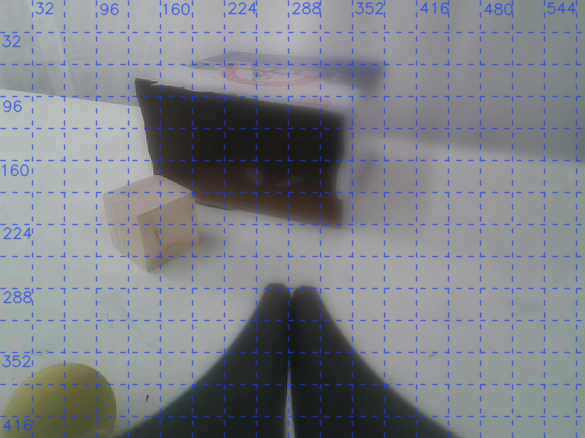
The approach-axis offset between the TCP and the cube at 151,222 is 275 mm.
